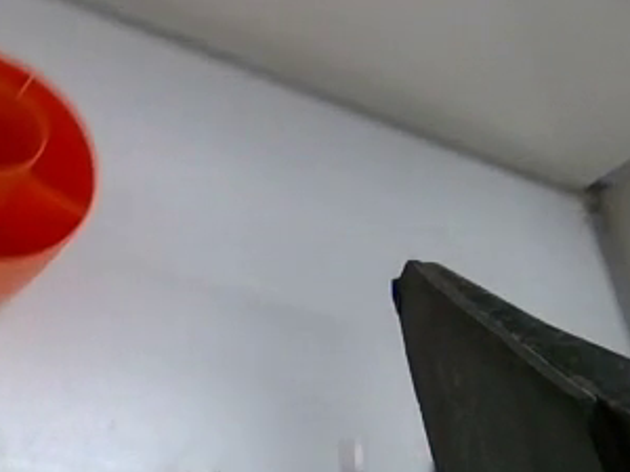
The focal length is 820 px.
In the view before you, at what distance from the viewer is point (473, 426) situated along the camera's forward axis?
0.120m

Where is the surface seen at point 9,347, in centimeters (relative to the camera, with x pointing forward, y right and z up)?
(50.1, -19.2, -7.1)

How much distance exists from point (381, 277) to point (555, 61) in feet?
0.993

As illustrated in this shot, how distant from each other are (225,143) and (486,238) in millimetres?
314

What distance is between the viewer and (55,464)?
1.599 feet

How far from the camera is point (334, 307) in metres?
0.700

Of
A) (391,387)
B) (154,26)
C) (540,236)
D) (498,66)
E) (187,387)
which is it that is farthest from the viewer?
(540,236)

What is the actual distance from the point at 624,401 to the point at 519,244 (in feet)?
2.778

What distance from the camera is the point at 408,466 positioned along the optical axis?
66.6 cm

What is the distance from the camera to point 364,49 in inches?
32.11

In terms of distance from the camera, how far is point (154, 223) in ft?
2.037

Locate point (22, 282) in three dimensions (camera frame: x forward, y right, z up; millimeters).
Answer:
(466, -172, -28)

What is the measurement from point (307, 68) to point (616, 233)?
1.517 ft

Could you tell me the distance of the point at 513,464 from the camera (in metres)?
0.107

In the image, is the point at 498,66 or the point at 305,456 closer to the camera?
the point at 305,456

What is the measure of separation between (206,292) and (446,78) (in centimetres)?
38.6

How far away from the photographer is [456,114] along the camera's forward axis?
3.019 feet

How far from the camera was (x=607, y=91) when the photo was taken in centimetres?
91.7

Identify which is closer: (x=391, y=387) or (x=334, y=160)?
(x=391, y=387)

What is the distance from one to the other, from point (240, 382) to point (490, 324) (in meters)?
0.503

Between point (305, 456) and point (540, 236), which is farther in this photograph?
point (540, 236)

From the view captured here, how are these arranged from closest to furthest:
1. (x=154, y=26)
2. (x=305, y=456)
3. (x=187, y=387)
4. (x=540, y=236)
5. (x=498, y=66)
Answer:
(x=187, y=387) < (x=305, y=456) < (x=154, y=26) < (x=498, y=66) < (x=540, y=236)

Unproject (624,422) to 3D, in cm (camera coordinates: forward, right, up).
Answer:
(8.3, 2.8, -1.7)
